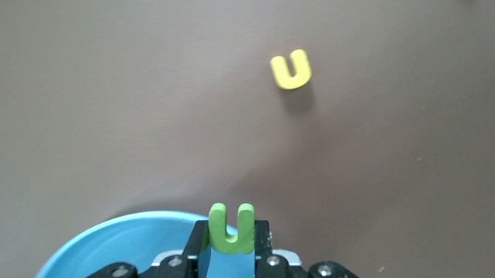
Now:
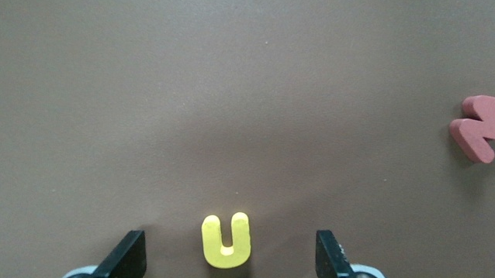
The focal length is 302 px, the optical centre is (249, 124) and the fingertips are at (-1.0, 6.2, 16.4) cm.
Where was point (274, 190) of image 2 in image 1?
[318, 28]
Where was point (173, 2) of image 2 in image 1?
out of view
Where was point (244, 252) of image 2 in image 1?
[307, 74]
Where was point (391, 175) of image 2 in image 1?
out of view
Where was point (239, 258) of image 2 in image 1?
[303, 79]
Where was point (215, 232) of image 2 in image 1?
[282, 66]
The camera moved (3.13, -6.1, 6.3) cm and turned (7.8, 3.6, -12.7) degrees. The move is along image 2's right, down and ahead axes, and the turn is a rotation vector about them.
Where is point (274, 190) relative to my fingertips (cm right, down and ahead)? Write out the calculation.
Match in image 1: (318, 28)
Lens distortion: small
Corrected for the turn = (318, 28) rotated by (-7.8, -3.6, 12.7) degrees = (311, 87)
Disparity in y = 87 − 190 = -103 px
Pixels from centre = 87 − 124 = -37 px
Depth = (focal length × move down − pixels from centre × move ahead) ÷ disparity = (302 × (-6.1) − (-37) × 6.3) ÷ (-103) = (-1842.2 − (-233.1)) ÷ (-103) = -1609.1 ÷ (-103) = 15.6 cm
Right of the camera = (x − centre x) × depth ÷ focal length = (274 − 249) × 15.6 ÷ 302 = 1.3 cm
Down from the camera = (y − centre y) × depth ÷ focal length = (190 − 124) × 15.6 ÷ 302 = 3.4 cm
Offset = (right, down, depth) − fingertips = (1.3, 3.4, 15.6) − (-1.0, 6.2, 16.4) = (2.3, -2.8, -0.8) cm
Would the fingertips close on that exact spot? no
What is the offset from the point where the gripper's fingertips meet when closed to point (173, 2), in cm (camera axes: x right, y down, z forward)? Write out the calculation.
Match in image 1: out of view, so can't triangulate
Depth by eye ≈ 15.3 cm
Right of the camera = (x − centre x) × depth ÷ focal length = (173 − 249) × 15.3 ÷ 302 = -3.9 cm
Down from the camera = (y − centre y) × depth ÷ focal length = (2 − 124) × 15.3 ÷ 302 = -6.2 cm
Offset = (right, down, depth) − fingertips = (-3.9, -6.2, 15.3) − (-1.0, 6.2, 16.4) = (-2.9, -12.4, -1.1) cm
Would the fingertips close on that exact spot? no
